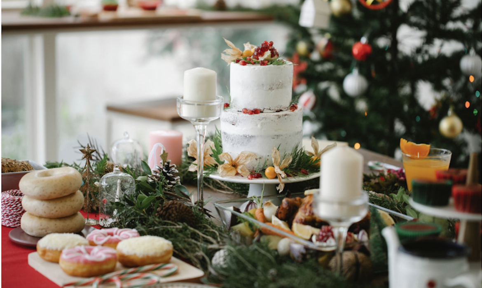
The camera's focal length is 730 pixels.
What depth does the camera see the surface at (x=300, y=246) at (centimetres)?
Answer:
I'd say 113.6 cm.
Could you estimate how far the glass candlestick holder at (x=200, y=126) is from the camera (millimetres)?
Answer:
I'd estimate 1350 mm.
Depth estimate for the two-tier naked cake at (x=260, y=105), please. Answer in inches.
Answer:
Its depth is about 57.5 in.
